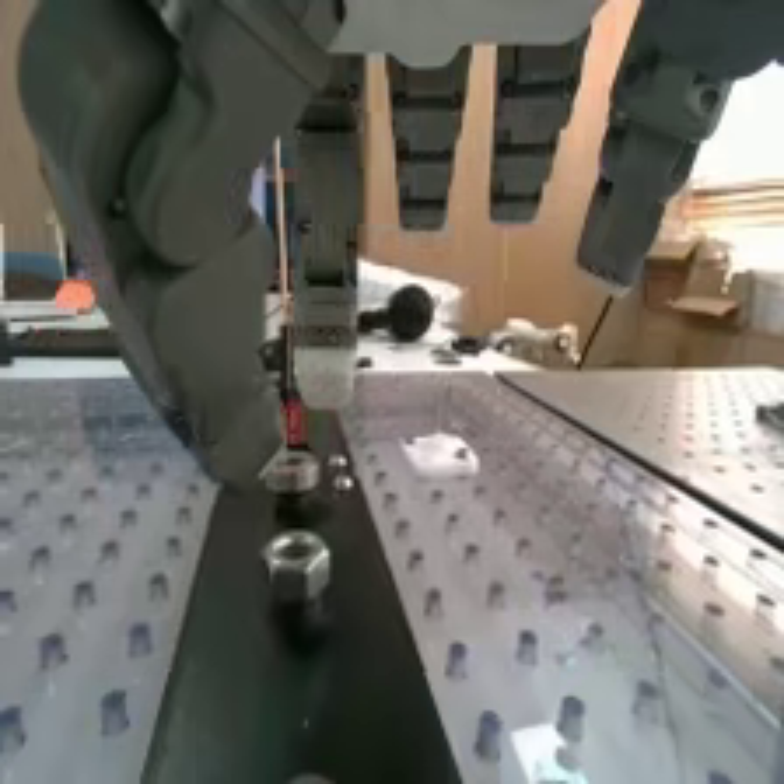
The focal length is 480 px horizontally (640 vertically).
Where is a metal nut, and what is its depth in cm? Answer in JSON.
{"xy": [299, 561], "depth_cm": 14.3}
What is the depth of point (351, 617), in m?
0.152
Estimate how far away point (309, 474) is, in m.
0.209
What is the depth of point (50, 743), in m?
0.119
